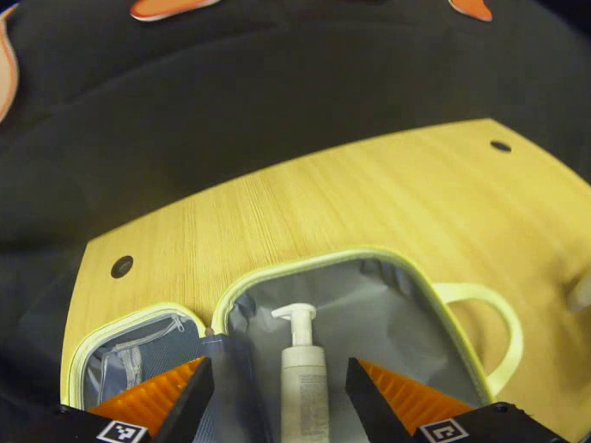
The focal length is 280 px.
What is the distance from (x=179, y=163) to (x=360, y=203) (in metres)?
0.341

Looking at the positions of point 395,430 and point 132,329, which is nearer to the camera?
point 395,430

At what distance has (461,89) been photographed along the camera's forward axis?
0.489 m

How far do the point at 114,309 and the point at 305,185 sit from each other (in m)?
0.452

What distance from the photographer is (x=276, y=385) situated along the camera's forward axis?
0.251 m

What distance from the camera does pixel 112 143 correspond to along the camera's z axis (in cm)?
37.5

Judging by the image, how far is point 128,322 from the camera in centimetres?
29.3

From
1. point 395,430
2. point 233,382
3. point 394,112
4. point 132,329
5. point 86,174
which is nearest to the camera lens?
point 395,430

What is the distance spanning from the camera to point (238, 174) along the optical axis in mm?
553

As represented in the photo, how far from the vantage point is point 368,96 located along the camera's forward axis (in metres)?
0.474

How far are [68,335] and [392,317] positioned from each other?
570 mm

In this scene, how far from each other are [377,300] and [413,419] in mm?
250

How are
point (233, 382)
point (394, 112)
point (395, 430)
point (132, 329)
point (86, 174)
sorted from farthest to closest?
1. point (394, 112)
2. point (86, 174)
3. point (132, 329)
4. point (233, 382)
5. point (395, 430)

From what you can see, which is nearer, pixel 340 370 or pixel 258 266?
pixel 340 370

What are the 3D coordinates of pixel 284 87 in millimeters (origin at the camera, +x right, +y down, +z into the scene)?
(-14, -259, 417)

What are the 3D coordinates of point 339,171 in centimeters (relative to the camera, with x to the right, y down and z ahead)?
(9.2, -11.9, 55.7)

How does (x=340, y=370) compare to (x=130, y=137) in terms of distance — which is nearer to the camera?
(x=340, y=370)

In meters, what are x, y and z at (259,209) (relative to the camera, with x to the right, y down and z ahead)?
(-0.067, -0.026, 0.515)

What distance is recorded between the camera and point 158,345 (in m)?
0.288

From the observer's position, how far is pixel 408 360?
247 mm

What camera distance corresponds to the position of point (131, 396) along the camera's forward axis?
80mm

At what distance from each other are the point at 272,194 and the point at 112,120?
0.340 meters

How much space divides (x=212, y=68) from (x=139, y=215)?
383 millimetres
